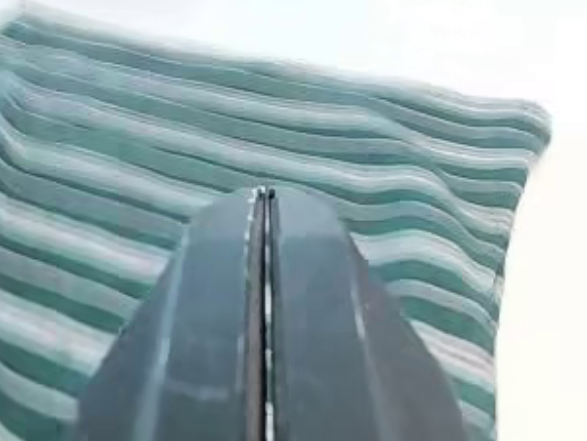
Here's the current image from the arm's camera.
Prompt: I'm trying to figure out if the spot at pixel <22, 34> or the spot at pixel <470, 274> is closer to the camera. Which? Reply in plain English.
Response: In this photo, of the spot at pixel <22, 34> and the spot at pixel <470, 274>, the one closer to the camera is the spot at pixel <470, 274>.

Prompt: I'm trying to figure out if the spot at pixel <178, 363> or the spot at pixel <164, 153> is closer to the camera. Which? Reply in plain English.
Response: In this photo, of the spot at pixel <178, 363> and the spot at pixel <164, 153>, the one closer to the camera is the spot at pixel <178, 363>.

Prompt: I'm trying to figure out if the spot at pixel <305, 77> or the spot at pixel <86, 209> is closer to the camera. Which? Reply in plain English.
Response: In this photo, of the spot at pixel <305, 77> and the spot at pixel <86, 209>, the one closer to the camera is the spot at pixel <86, 209>.

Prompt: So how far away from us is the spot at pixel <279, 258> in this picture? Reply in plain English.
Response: The depth of the spot at pixel <279, 258> is 7.4 centimetres.

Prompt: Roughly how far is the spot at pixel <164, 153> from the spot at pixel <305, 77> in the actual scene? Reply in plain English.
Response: The spot at pixel <305, 77> lies at a distance from the spot at pixel <164, 153> of about 9.2 centimetres.

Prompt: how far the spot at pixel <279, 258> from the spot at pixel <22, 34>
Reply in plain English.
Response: The distance from the spot at pixel <279, 258> to the spot at pixel <22, 34> is 30.3 centimetres.

